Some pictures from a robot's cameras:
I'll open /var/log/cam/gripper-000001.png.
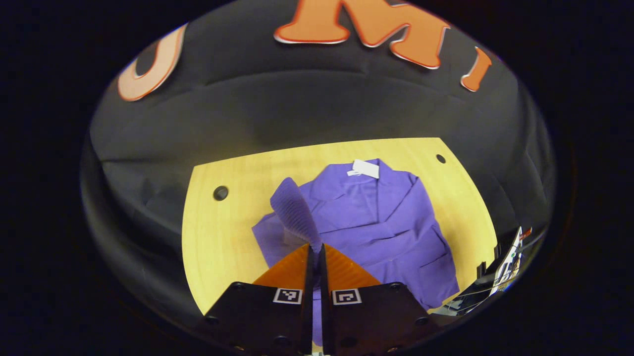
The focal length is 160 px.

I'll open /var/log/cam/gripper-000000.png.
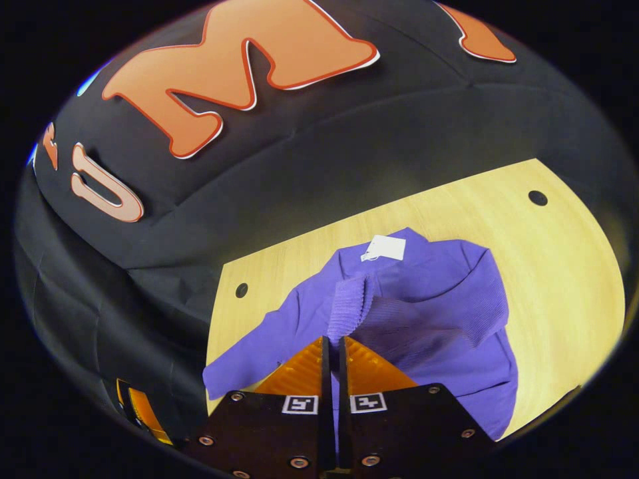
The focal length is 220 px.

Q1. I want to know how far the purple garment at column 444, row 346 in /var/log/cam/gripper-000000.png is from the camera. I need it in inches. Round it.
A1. Looks like 9 in.

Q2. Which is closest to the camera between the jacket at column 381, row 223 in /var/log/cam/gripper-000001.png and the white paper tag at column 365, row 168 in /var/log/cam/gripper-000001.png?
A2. The jacket is the nearer one.

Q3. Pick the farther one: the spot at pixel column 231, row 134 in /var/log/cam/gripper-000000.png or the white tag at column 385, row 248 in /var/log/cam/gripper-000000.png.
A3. The farther one is the white tag at column 385, row 248 in /var/log/cam/gripper-000000.png.

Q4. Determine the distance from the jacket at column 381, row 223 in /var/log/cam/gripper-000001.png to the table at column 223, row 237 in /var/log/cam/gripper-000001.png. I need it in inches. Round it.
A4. Looks like 17 in.

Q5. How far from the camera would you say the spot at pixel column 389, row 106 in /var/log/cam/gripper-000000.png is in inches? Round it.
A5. It's 10 in away.

